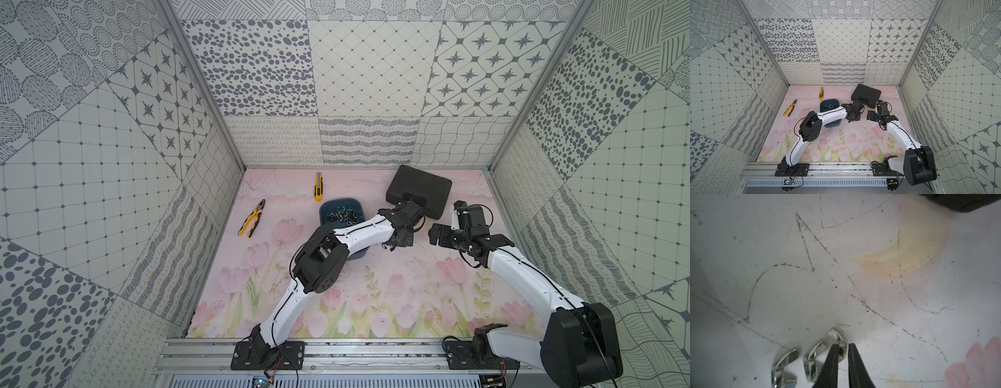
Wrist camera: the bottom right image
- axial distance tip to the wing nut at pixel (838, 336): 0.015 metres
